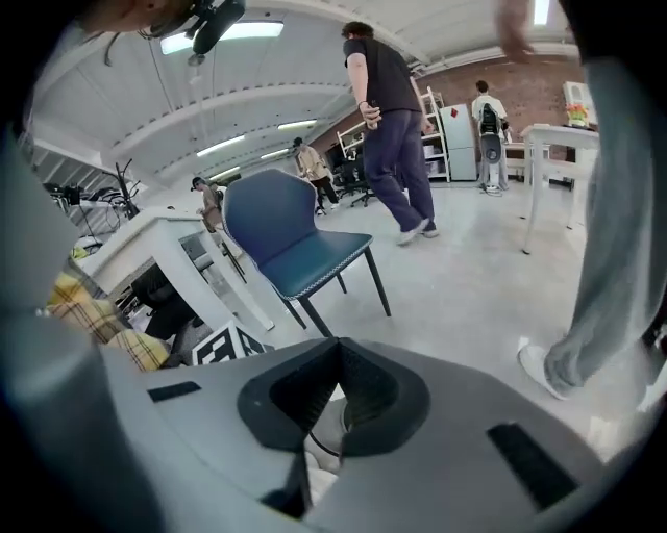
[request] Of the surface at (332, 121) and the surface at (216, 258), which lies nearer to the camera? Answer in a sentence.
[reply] The surface at (216, 258) is closest.
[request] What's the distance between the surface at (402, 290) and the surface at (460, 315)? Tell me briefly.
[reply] Roughly 33.0 centimeters.
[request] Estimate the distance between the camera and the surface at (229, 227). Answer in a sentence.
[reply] The surface at (229, 227) sits about 55.9 centimeters away.
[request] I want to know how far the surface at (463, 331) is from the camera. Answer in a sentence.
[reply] The surface at (463, 331) sits about 53.0 centimeters away.
